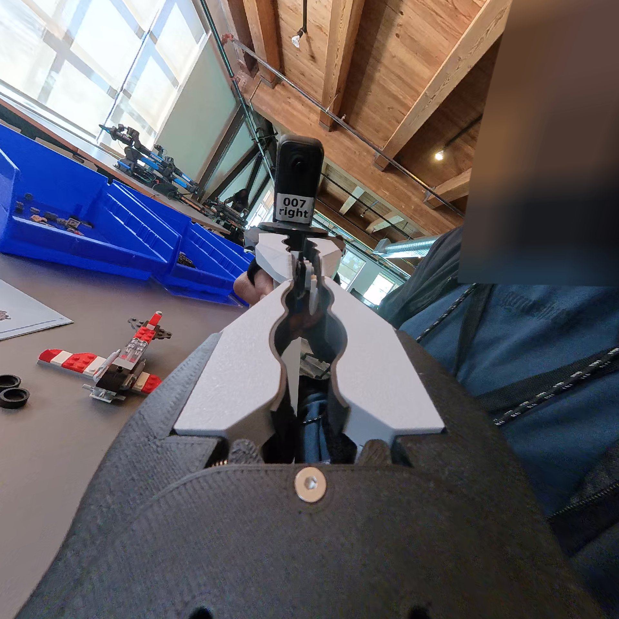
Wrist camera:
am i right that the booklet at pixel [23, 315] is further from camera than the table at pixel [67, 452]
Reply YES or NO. YES
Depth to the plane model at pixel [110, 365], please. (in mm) 228 millimeters
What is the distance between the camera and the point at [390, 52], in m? 2.954 meters
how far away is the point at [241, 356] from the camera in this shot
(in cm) 8.5 centimeters
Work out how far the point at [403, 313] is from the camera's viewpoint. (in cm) 37.5 centimeters
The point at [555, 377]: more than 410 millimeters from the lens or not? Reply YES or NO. NO
